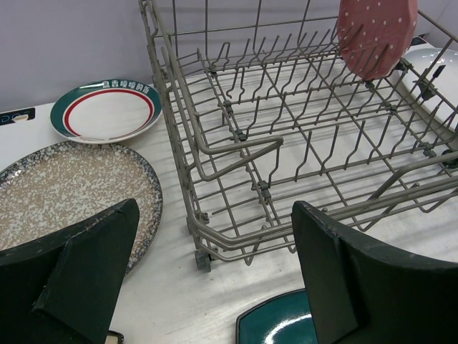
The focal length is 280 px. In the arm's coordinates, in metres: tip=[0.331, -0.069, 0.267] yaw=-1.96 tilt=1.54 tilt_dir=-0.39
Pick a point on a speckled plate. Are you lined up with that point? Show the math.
Speckled plate: at (69, 180)
Where the gripper would land if it went straight down: (209, 311)
Offset right in the picture ≈ -0.232 m
Offset up in the picture ≈ 0.186 m
Picture right, in the arm's axes = (cos(yaw), sin(yaw)) = (cos(-1.96), sin(-1.96)) = (-0.379, -0.925)
Picture up, in the arm's axes = (-sin(yaw), cos(yaw)) = (0.925, -0.379)
Move = offset right * picture right + offset up * picture up = -0.232 * (-0.379, -0.925) + 0.186 * (0.925, -0.379) = (0.260, 0.144) m
Target = tip + move = (0.331, -0.069) + (0.260, 0.144) = (0.591, 0.075) m
Length of the move = sqrt(0.260^2 + 0.144^2) = 0.297 m
Lined up (within 0.02 m)? 0.297 >= 0.02, so no
